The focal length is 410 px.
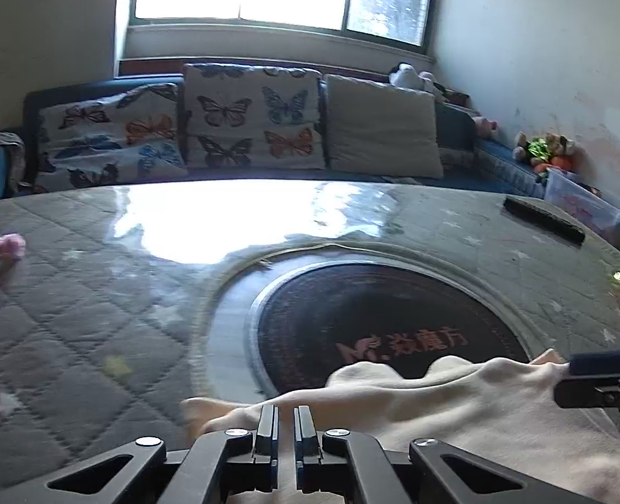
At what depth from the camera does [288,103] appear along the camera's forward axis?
5.620 feet

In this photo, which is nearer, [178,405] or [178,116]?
[178,405]

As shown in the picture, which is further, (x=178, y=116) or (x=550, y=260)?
(x=178, y=116)

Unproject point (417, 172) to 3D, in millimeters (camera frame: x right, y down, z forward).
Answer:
(522, -400, 1923)

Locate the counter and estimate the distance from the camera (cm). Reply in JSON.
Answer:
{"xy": [35, 326], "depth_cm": 24.7}

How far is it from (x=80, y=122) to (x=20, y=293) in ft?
4.788

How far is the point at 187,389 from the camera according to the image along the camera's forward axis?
0.737ft

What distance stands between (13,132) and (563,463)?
6.327 ft

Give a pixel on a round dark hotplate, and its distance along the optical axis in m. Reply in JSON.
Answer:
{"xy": [384, 337], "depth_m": 0.302}

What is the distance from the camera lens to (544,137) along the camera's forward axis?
186.5 centimetres

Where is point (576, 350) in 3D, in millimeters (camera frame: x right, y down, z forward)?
(257, 83, 319)

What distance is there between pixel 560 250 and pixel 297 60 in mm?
2310

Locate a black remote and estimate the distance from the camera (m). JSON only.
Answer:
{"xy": [543, 220], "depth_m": 0.627}

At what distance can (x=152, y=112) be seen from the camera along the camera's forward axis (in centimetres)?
153.8

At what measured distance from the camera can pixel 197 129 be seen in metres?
1.629

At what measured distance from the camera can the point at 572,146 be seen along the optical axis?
5.535 feet

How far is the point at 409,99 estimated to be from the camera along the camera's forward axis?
1921 mm

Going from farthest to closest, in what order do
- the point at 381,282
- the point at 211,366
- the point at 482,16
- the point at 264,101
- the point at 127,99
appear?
the point at 482,16 → the point at 264,101 → the point at 127,99 → the point at 381,282 → the point at 211,366

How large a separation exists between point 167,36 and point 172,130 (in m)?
0.989

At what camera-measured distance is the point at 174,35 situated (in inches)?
83.12
